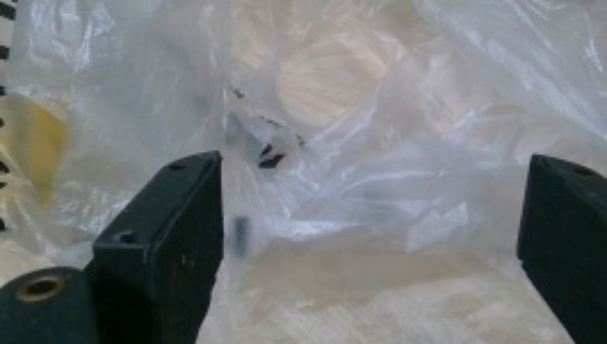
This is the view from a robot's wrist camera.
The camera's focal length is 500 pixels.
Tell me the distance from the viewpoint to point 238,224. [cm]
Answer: The camera is 18.3 cm from point 238,224.
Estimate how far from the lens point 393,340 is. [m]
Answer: It's about 0.172 m away.
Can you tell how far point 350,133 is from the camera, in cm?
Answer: It's about 20.1 cm away.
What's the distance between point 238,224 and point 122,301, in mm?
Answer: Straight line: 115 mm.
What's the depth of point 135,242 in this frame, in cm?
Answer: It's about 6.8 cm away.
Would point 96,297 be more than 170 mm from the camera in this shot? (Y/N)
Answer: N
